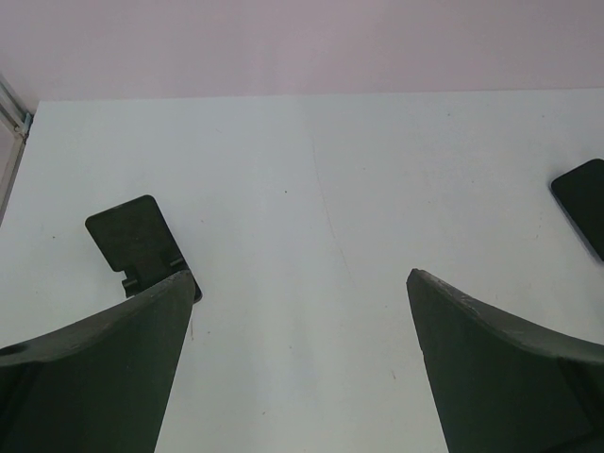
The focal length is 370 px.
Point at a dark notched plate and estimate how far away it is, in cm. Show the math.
Pixel: (138, 241)
Endpoints: (105, 259), (167, 228)
Apparent size = sqrt((167 - 105)**2 + (259 - 228)**2) = 69 px
Real size ~ 6.7 cm
Depth = focal length * real size / apparent size = 370 * 6.7 / 69 = 35.9 cm
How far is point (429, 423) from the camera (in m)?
0.399
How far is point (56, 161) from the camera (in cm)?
52.4
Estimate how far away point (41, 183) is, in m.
0.505
